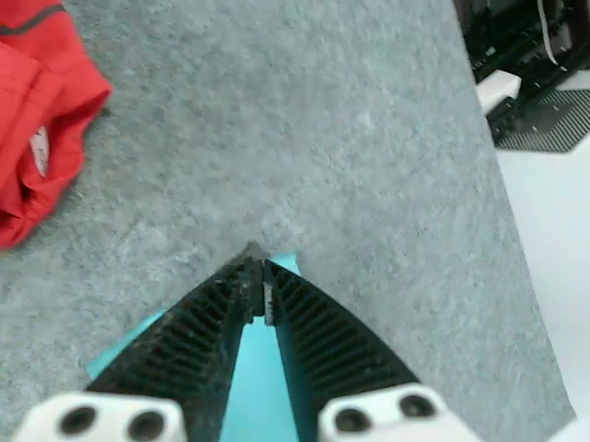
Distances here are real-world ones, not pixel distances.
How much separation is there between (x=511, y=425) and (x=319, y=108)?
0.41m

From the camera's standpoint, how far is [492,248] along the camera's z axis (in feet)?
1.30

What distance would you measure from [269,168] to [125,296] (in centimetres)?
12.4

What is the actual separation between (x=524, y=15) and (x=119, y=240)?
141.0cm

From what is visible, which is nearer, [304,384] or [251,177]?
[304,384]

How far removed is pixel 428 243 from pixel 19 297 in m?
0.30

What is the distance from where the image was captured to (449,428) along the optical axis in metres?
0.07

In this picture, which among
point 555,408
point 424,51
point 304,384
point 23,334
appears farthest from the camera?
point 555,408

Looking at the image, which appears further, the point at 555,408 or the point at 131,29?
the point at 555,408

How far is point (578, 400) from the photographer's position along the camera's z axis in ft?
1.98

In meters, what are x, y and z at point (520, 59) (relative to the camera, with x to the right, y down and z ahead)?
(0.682, -0.464, 1.244)

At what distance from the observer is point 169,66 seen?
0.25 metres

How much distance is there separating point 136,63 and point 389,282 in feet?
0.82

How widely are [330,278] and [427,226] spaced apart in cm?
10.0

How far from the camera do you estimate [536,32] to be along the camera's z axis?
125.3 cm

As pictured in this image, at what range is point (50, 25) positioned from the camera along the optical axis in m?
0.20

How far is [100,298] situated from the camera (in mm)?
256

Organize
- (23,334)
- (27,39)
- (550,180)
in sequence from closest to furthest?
(27,39)
(23,334)
(550,180)

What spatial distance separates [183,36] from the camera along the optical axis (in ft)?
0.82

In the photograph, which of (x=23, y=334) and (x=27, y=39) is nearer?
(x=27, y=39)

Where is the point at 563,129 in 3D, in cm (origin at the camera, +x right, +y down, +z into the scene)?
(66.5, -21.1, 102.0)

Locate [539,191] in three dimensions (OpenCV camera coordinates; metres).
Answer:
(0.571, -0.057, 0.963)

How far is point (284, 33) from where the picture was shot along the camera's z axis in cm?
27.4
